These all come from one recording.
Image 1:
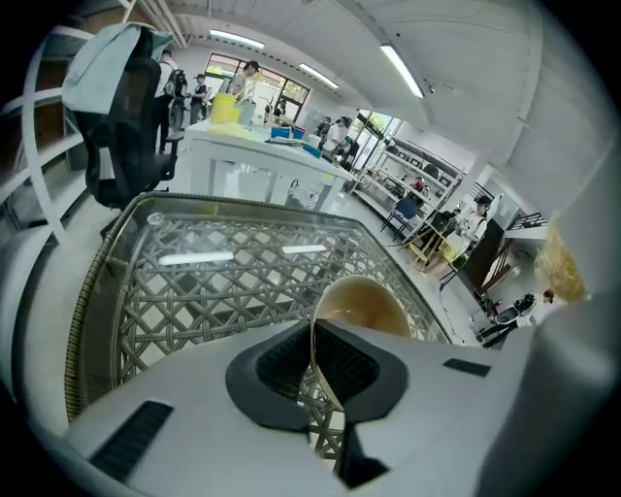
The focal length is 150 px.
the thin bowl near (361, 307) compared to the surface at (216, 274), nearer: thin bowl near (361, 307)
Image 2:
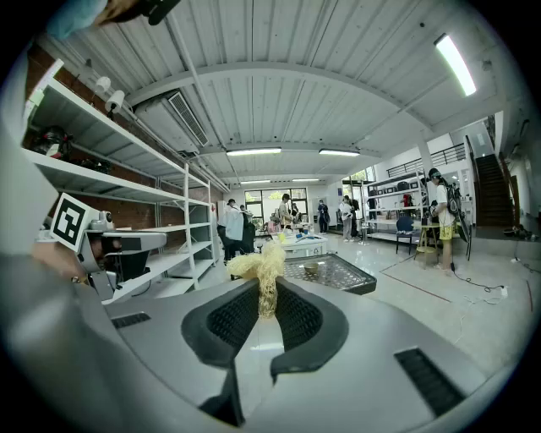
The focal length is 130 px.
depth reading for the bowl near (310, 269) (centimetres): 82.7
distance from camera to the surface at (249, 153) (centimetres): 264.4
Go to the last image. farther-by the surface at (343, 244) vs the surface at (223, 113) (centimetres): 169.3
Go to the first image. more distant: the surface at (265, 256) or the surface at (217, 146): surface at (217, 146)
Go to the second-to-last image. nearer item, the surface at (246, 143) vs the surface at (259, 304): surface at (259, 304)
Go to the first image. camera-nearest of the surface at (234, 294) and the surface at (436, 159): surface at (234, 294)
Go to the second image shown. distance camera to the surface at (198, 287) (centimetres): 172.1
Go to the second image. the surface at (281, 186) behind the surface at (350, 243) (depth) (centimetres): 160.7
